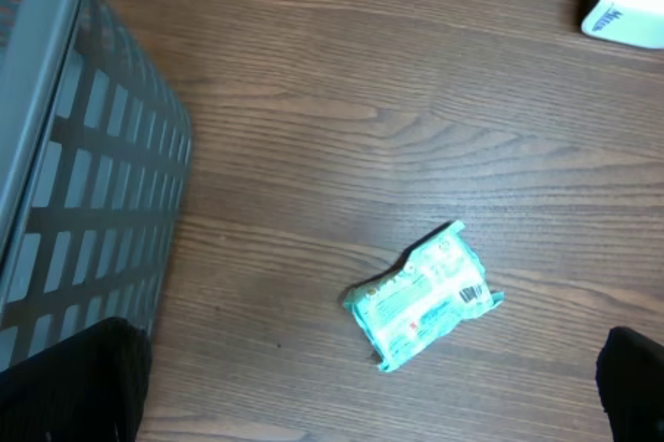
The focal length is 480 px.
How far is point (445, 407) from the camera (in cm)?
40.6
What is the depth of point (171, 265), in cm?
40.7
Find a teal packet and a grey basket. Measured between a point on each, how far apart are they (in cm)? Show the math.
Teal packet: at (407, 307), depth ≈ 38.3 cm
Grey basket: at (46, 121), depth ≈ 14.8 cm
Gap in the image plane ≈ 17.8 cm
Depth gap = 38.3 − 14.8 = 23.5 cm
Distance = √(gap in the image plane² + depth gap²) = √(17.8² + 23.5²) = 29.5 cm
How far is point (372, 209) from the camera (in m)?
0.419
